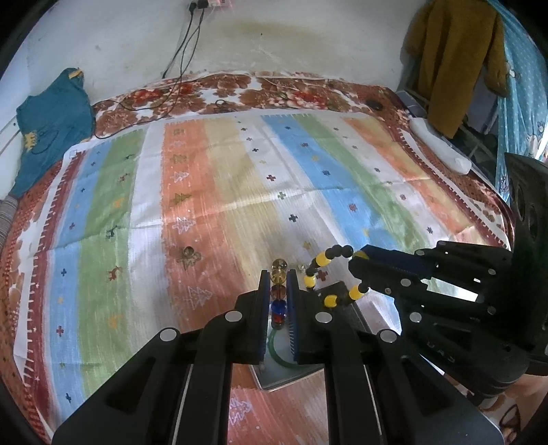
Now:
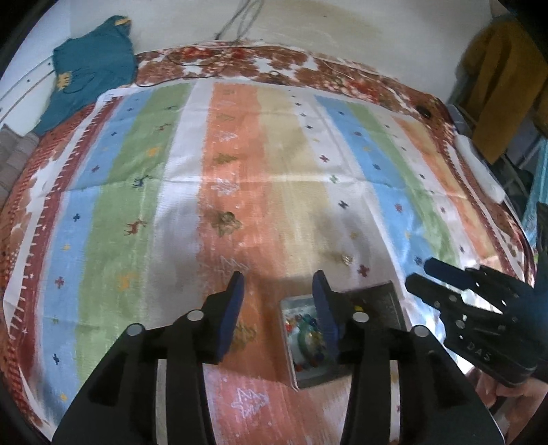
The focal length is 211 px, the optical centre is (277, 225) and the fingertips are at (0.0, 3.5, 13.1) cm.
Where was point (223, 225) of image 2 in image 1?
[186, 259]
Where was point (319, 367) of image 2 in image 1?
[292, 369]
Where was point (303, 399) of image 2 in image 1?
[284, 402]
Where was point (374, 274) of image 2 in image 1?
[333, 276]
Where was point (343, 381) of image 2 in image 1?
[320, 379]
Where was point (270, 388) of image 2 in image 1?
[251, 395]
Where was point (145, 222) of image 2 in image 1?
[121, 268]
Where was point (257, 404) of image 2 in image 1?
[242, 410]
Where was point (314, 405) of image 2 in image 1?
[296, 406]
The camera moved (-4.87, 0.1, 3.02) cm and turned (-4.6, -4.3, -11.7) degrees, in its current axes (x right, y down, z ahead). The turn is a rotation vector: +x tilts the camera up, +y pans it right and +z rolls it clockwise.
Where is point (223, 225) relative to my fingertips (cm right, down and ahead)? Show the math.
Match in image 1: (186, 259)
Lens distortion: too large to triangulate
Depth by eye ~ 28.4 cm
Right of the camera ~ -7.5 cm
Down from the camera ~ 0.0 cm
Offset = (right, down, depth) - fingertips = (-7.5, 0.0, 28.4) - (0.0, 3.5, 13.1) = (-7.5, -3.5, 15.3) cm
If I closed now, would that point be between the fingertips? no
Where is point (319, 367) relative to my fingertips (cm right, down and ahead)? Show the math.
Match in image 1: (292, 369)
Lens distortion: too large to triangulate
Depth by eye ~ 15.5 cm
Right of the camera ~ 3.7 cm
Down from the camera ~ 12.6 cm
Offset = (right, down, depth) - fingertips = (3.7, 12.6, 15.5) - (0.0, 3.5, 13.1) = (3.7, 9.1, 2.4) cm
If I closed now, would that point be between the fingertips? no
